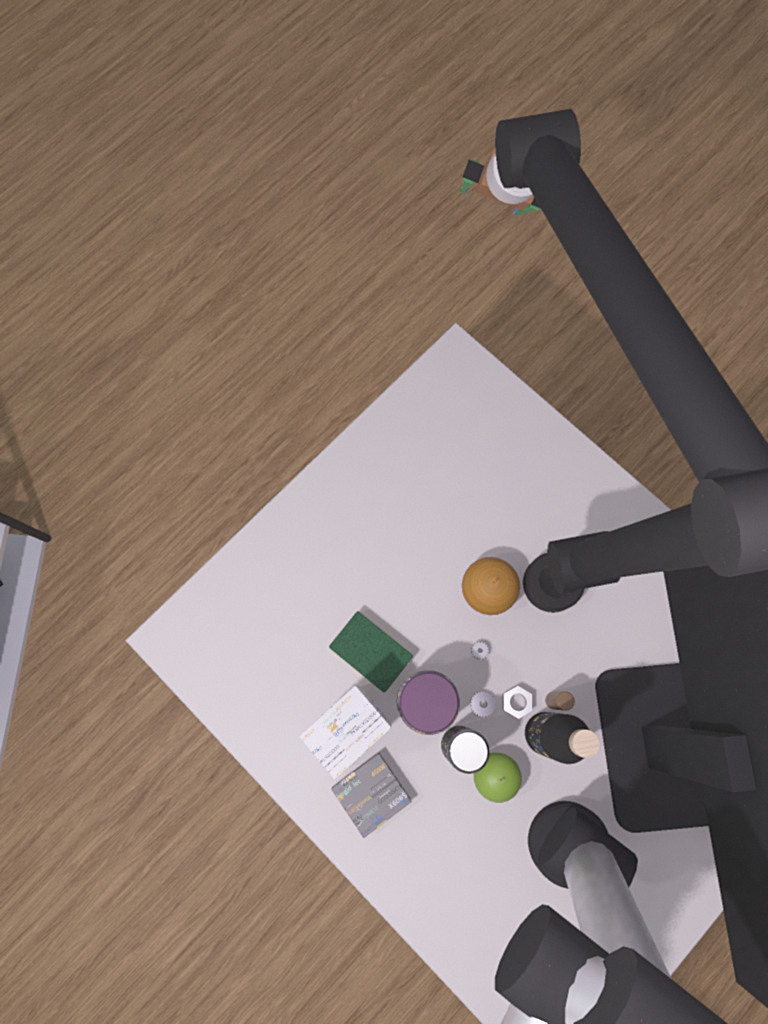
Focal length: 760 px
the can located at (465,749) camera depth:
0.95 meters
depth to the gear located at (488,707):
1.08 meters
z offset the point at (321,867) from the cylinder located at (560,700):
0.59 meters
